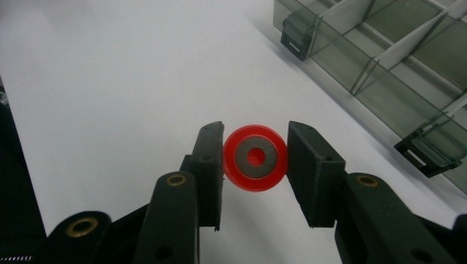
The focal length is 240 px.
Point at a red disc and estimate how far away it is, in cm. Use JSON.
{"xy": [257, 184], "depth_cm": 8.6}
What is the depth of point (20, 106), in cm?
20.5
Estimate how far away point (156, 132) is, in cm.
18.4
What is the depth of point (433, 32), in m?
0.165
